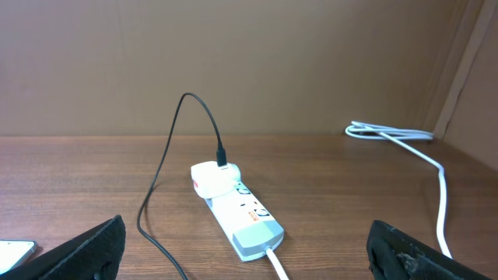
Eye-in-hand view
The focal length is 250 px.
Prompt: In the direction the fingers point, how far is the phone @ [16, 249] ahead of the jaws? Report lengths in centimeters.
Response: 14.9

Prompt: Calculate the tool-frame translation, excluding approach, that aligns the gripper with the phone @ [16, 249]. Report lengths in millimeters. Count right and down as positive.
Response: [-282, 179]

